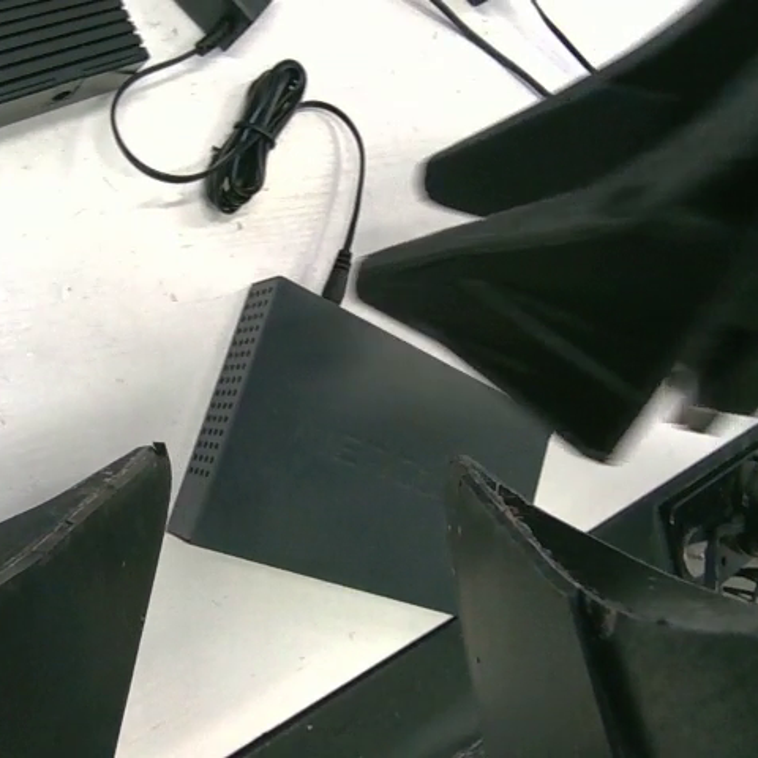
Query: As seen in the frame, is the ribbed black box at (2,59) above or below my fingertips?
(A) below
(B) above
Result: (B) above
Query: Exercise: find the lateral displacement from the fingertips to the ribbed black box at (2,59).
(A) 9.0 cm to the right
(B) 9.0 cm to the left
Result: (B) 9.0 cm to the left
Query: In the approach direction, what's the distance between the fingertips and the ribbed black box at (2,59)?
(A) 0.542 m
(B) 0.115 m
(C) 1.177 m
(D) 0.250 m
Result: (B) 0.115 m
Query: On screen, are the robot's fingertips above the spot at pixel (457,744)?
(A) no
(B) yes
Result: (B) yes
